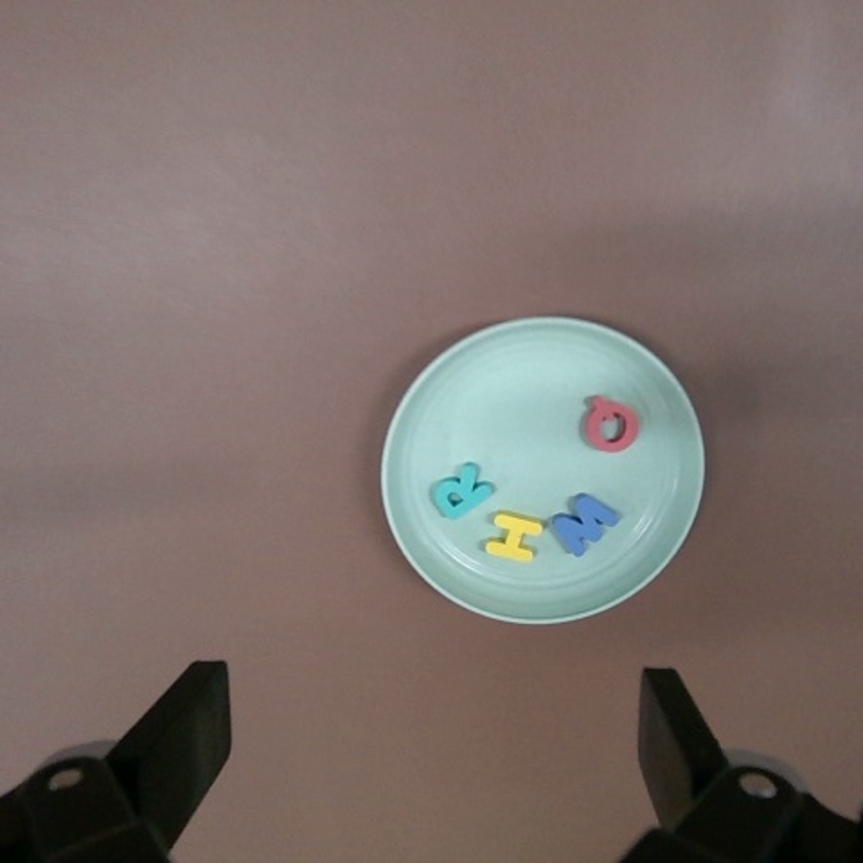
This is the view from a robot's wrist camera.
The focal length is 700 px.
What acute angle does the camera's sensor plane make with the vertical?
74°

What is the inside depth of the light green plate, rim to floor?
0.9 inches

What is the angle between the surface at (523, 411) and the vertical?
90°

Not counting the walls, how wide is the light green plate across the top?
7.5 inches

